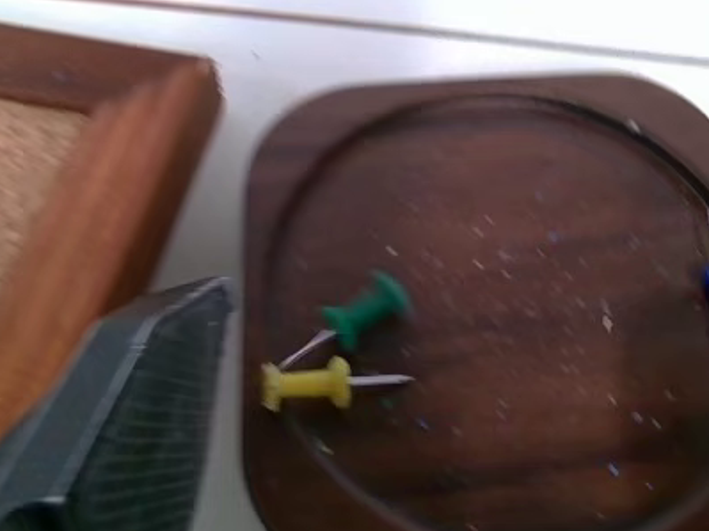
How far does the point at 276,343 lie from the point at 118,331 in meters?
0.04

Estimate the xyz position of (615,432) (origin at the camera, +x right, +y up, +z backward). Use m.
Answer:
(0.042, -0.027, -0.113)

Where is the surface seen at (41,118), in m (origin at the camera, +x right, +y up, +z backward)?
(-0.061, 0.029, -0.135)

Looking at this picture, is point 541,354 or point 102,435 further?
point 541,354

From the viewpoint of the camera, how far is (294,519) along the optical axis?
102mm

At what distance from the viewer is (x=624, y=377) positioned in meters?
0.12

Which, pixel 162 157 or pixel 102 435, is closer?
pixel 102 435

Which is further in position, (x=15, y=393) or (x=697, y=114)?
(x=697, y=114)

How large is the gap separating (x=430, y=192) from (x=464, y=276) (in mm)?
18

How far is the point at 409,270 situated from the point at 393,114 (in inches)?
1.32

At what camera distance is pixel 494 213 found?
132mm

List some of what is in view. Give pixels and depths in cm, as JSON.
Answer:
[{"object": "dark brown tray", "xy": [542, 524], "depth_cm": 10.6}, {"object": "green pushpin", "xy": [365, 311], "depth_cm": 12.0}]

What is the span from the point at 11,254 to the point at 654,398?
0.11m

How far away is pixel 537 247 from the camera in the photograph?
13.0 centimetres

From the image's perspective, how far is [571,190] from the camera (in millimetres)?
135

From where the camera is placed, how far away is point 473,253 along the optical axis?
12.8cm

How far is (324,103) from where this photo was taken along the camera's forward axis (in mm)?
138

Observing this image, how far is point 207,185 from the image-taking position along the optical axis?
134mm
